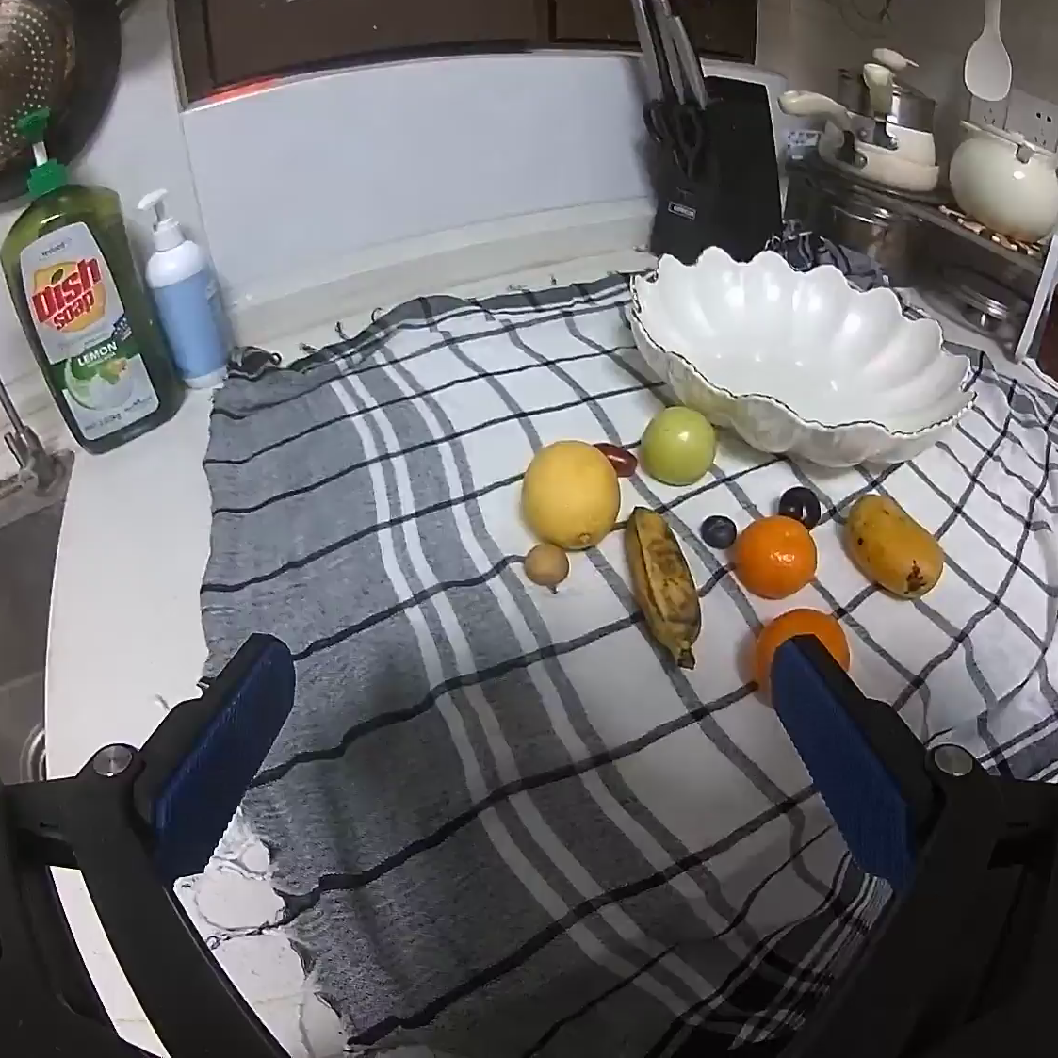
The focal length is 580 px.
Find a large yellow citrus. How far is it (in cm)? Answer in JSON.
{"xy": [573, 494], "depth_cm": 29.9}
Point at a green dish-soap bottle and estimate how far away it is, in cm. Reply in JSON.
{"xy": [80, 299], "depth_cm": 33.0}
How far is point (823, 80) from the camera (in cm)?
64.3
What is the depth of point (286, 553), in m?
0.325
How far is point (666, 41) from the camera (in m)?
0.455
